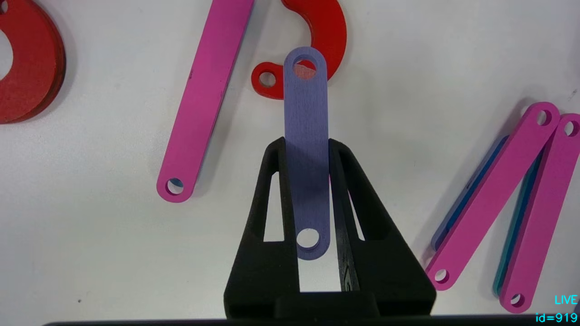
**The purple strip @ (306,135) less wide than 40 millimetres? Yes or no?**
yes

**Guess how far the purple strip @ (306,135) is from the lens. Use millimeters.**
120 millimetres

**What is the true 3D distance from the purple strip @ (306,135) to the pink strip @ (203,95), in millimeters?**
67 millimetres

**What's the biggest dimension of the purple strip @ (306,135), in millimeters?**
89 millimetres

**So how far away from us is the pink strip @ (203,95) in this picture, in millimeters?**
155 millimetres

